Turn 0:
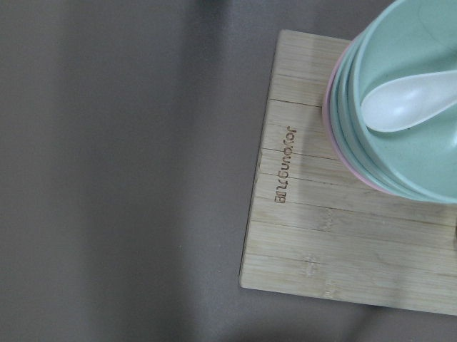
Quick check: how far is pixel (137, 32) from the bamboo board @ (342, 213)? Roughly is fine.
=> Roughly 253 mm.
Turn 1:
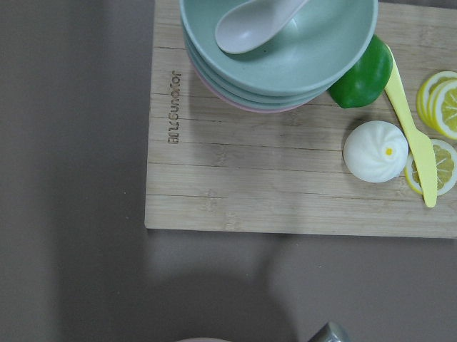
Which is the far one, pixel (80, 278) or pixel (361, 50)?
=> Pixel (80, 278).
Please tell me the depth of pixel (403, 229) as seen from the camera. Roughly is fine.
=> Roughly 341 mm.
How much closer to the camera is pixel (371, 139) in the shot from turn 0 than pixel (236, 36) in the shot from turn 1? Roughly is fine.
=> 66 mm.
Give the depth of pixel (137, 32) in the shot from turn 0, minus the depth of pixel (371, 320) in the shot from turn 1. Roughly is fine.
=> -50 mm.
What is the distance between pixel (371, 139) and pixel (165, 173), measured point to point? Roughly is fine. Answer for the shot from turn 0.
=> Roughly 190 mm.
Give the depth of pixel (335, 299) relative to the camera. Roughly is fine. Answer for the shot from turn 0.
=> Roughly 311 mm.
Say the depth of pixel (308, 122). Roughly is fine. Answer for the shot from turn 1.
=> Roughly 329 mm.
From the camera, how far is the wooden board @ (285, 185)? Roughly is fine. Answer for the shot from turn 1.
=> Roughly 330 mm.
